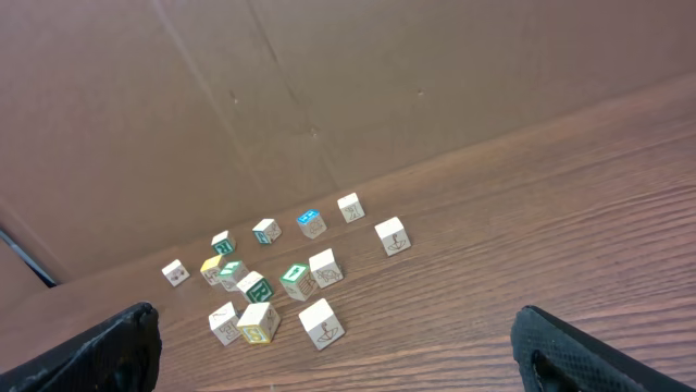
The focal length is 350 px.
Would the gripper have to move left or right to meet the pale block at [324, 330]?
left
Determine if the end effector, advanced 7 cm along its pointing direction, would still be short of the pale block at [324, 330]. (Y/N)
Y.
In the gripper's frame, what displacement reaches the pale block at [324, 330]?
Left: 2.0 cm, down: 18.4 cm and forward: 17.7 cm.
